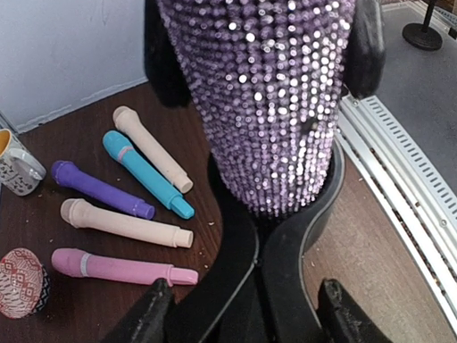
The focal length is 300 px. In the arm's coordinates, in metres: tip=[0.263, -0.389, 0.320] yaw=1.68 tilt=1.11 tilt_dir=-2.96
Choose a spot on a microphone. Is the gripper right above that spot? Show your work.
Microphone: pixel (258, 69)
Spot straight below the gripper: (247, 296)
Offset right in the image: about 0.013 m
Offset up in the image: about 0.025 m
Image right, in the arm's axes = (cos(yaw), sin(yaw)) = (cos(1.68), sin(1.68)) = (-0.109, 0.994)
Image up, in the arm's axes = (-sin(yaw), cos(yaw)) = (-0.994, -0.109)
Move = offset right * image right + offset up * image up = 0.013 * (-0.109, 0.994) + 0.025 * (-0.994, -0.109) = (-0.026, 0.010) m
New position = tip + move = (0.263, -0.389) + (-0.026, 0.010) = (0.237, -0.379) m
Distance to move = sqrt((-0.026)^2 + 0.010^2) = 0.028 m
Lined up (within 0.02 m)? 0.028 >= 0.02, so no
